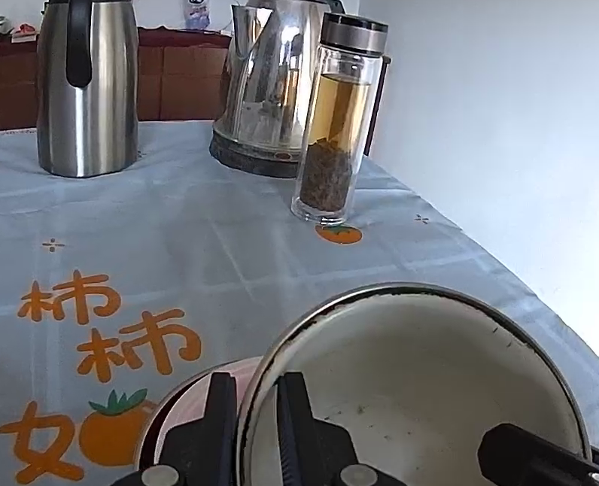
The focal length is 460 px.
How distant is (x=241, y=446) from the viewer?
0.100 metres

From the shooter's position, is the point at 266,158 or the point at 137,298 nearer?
the point at 137,298

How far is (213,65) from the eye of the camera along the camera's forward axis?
209.5 centimetres

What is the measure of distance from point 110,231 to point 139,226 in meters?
0.030

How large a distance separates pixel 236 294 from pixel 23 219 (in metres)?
0.236

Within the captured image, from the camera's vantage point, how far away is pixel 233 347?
0.313 m

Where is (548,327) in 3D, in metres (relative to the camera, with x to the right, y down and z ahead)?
(0.247, 0.079, 0.402)

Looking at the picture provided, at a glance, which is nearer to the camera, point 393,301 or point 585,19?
point 393,301

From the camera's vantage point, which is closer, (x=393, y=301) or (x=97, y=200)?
(x=393, y=301)

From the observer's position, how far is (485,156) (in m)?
1.891

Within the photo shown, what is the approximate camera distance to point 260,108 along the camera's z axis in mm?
567

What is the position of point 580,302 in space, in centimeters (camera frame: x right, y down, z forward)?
(106.3, 20.4, 149.9)

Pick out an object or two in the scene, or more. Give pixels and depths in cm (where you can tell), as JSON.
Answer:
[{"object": "steel carafe", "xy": [89, 65], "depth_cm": 41.1}, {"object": "electric kettle", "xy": [277, 73], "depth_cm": 54.8}, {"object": "glass tea bottle", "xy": [333, 126]}, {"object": "white enamel bowl", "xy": [420, 411], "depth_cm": 14.7}]

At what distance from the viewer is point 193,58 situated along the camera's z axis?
2.043m

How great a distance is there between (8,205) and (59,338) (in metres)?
0.222

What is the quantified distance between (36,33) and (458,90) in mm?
2043

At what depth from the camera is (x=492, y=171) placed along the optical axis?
1866 millimetres

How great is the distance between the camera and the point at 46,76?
1.481 ft
